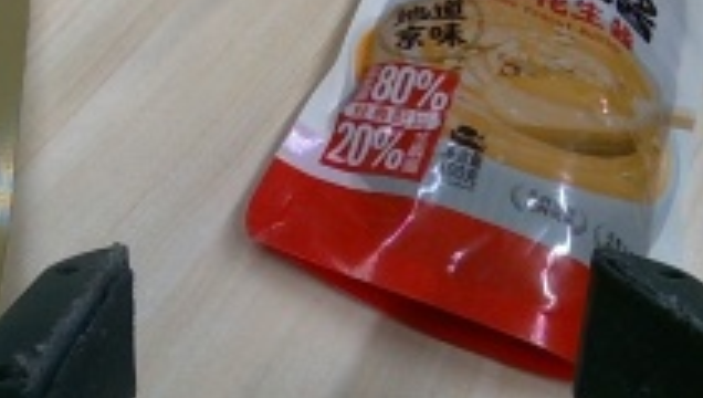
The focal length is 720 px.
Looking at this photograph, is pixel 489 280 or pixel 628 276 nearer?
pixel 628 276

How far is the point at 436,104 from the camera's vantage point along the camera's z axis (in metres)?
0.159

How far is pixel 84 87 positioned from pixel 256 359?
77 mm

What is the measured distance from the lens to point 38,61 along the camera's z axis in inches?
6.59

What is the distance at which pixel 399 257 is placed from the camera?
0.467 ft

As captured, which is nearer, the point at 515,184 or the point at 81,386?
the point at 81,386

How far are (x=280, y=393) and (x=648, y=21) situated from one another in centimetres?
13.4

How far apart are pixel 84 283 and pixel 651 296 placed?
6.5 centimetres

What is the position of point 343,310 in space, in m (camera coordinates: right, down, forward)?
(-0.002, 0.023, 0.150)

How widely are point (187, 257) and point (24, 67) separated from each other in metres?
0.062

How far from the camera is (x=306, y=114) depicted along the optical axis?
165 millimetres

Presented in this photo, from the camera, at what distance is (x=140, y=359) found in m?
0.136

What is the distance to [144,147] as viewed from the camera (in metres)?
0.161

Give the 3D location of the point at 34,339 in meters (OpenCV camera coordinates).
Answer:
(-0.031, 0.014, 0.068)

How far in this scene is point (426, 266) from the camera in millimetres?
142

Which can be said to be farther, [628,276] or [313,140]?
[313,140]

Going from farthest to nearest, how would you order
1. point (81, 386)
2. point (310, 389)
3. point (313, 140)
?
point (313, 140) > point (310, 389) > point (81, 386)

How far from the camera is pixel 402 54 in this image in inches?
6.66

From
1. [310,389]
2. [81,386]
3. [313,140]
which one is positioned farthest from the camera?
[313,140]

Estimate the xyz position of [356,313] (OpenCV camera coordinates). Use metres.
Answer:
(0.001, 0.024, 0.150)

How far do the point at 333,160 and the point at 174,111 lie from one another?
41 millimetres

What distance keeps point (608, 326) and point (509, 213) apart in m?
0.056

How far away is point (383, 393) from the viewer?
0.467ft
